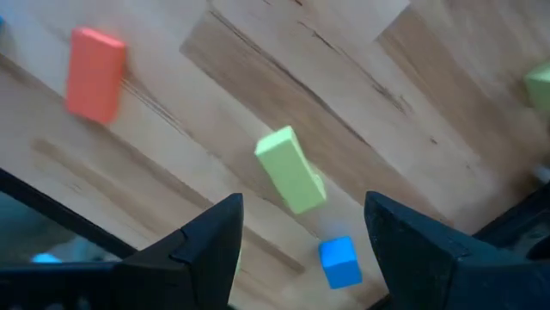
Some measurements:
The photo places the yellow-green bar at a depth of 8 inches.
Straight-line distance, the blue cube at (x=339, y=260) to the yellow-green bar at (x=290, y=170): 4 inches.
